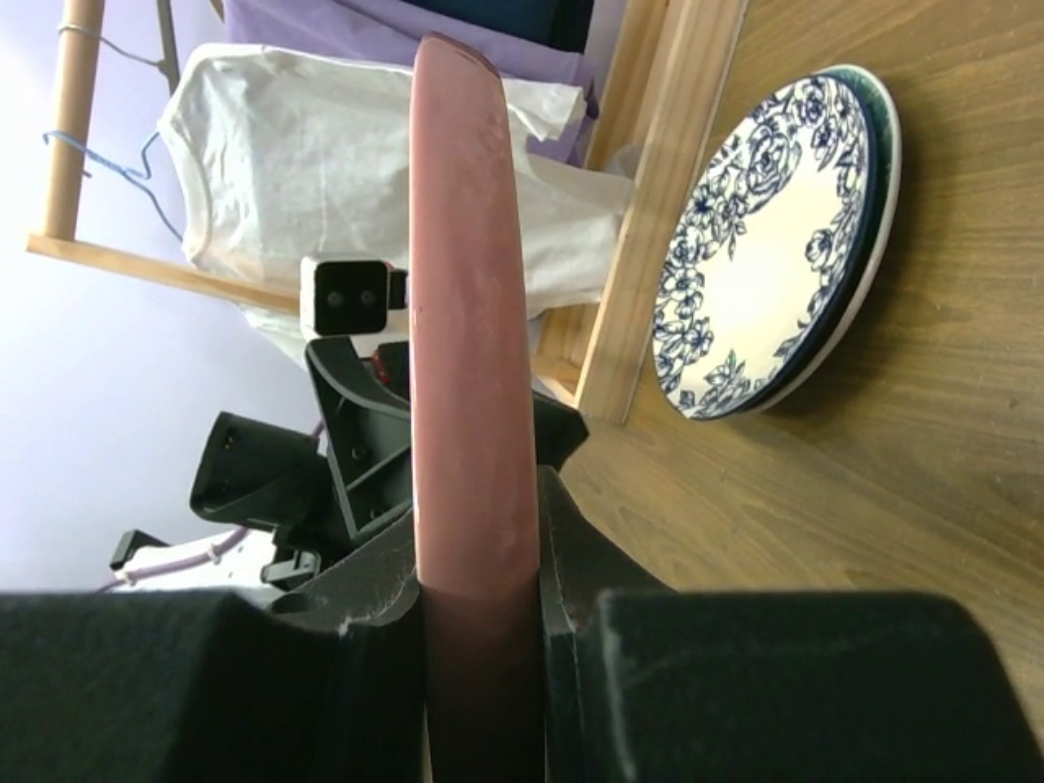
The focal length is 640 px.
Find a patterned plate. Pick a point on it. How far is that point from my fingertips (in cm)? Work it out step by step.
Where the fingertips would meet: pixel (500, 479), depth ≈ 14.9 cm
Patterned plate: pixel (759, 265), depth ≈ 40.6 cm
Forward = object depth − fingertip depth = 40.6 − 14.9 = 25.7 cm
Right of the fingertips ≈ 15.4 cm
Down from the fingertips ≈ -10.2 cm
Straight-line distance = √(forward² + right² + down²) = √(25.7² + 15.4² + (-10.2)²) = 31.6 cm
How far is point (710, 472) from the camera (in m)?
0.454
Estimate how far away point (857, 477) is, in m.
0.318
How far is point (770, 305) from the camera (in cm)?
38.4
